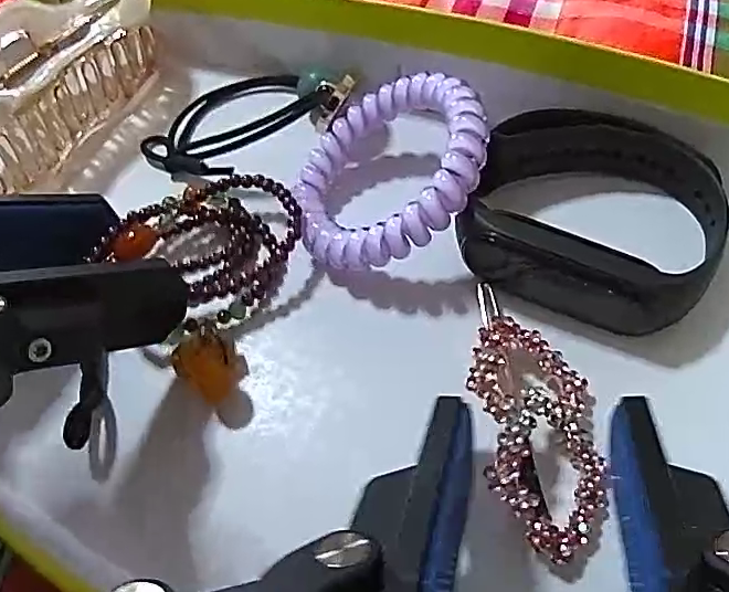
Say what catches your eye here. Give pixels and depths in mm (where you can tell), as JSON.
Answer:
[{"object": "pink beaded hair clip", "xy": [541, 436], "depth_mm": 132}, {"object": "green bead", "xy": [312, 84], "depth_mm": 189}, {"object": "black wristband", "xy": [597, 238]}, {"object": "lilac coil hair tie", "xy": [392, 182]}]

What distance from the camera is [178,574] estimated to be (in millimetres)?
130

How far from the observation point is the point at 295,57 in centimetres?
19.6

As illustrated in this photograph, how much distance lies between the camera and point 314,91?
0.609 feet

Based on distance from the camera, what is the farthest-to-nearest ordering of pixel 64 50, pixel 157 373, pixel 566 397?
pixel 64 50
pixel 157 373
pixel 566 397

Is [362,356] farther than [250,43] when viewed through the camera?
No

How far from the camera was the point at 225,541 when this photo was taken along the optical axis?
5.23 inches

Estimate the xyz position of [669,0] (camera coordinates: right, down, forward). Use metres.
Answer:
(0.097, -0.098, 0.193)

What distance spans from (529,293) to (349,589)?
8.5 centimetres

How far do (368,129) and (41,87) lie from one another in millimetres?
98

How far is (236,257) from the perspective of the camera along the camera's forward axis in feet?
0.534

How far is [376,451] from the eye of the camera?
138 millimetres

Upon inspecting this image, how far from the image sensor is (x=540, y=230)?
137mm

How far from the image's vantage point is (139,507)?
14.0 centimetres

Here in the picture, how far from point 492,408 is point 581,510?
0.028 m

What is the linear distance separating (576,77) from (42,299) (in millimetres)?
130

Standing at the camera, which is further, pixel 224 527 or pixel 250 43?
pixel 250 43

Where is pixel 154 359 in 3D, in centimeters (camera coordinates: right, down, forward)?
(-5.1, 1.5, 15.8)
